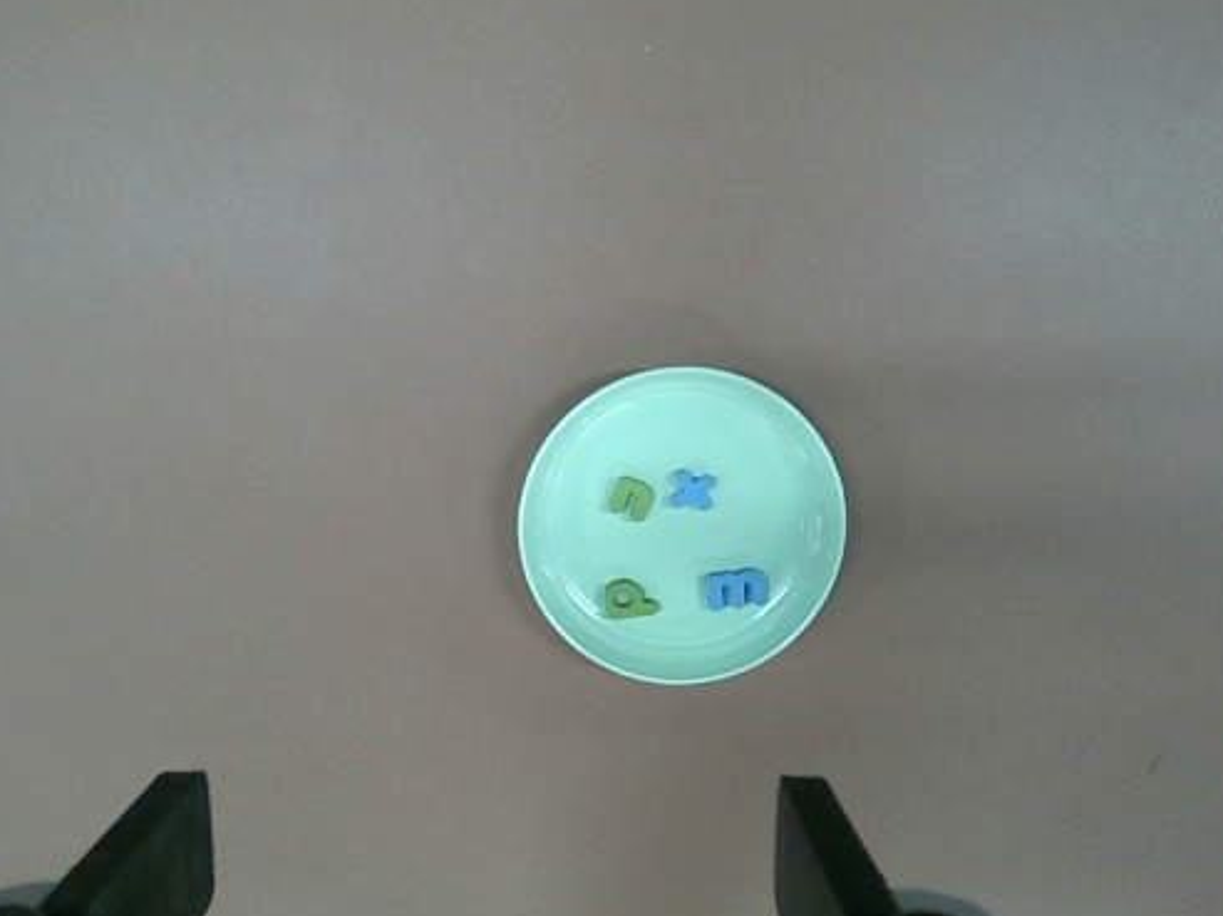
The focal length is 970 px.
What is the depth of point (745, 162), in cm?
57.4
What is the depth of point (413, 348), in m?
0.596
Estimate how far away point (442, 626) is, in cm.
63.0
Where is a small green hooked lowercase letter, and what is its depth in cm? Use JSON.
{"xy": [631, 495], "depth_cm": 60.7}
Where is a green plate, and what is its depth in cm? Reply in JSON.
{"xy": [680, 507], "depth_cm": 60.9}
